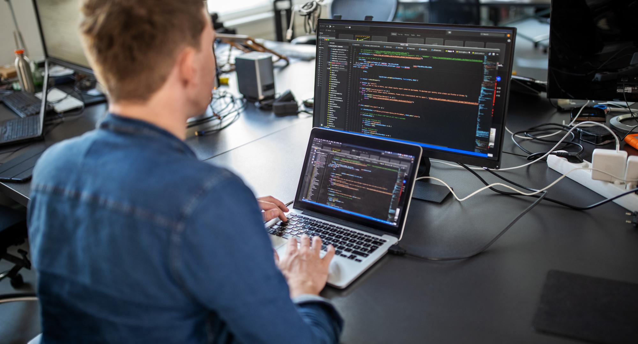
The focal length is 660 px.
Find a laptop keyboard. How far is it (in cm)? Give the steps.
Position in the image: (328, 235)
Edges: (271, 225), (377, 248)
Apparent size = √((377 − 271)² + (248 − 225)²) = 108 px
True size ≈ 24.6 cm
Distance = focal length × true size ÷ apparent size = 660 × 24.6 ÷ 108 = 150.3 cm
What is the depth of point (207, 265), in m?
1.037
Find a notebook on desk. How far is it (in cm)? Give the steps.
Position in the image: (350, 199)
Edges: (328, 283), (383, 139)
Apparent size = √((383 − 328)² + (283 − 139)²) = 154 px
True size ≈ 35.7 cm
Distance = focal length × true size ÷ apparent size = 660 × 35.7 ÷ 154 = 153.0 cm
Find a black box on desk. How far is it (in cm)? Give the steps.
Position in the image: (255, 75)
Edges: (249, 52), (261, 99)
Apparent size = √((261 − 249)² + (99 − 52)²) = 49 px
True size ≈ 18.8 cm
Distance = focal length × true size ÷ apparent size = 660 × 18.8 ÷ 49 = 253.2 cm
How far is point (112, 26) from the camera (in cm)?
108.7
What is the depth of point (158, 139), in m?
1.123
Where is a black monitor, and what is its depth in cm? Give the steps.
Position in the image: (416, 84)
Edges: (317, 65), (506, 103)
Apparent size = √((506 − 317)² + (103 − 65)²) = 193 px
True size ≈ 47.7 cm
Distance = focal length × true size ÷ apparent size = 660 × 47.7 ÷ 193 = 163.1 cm
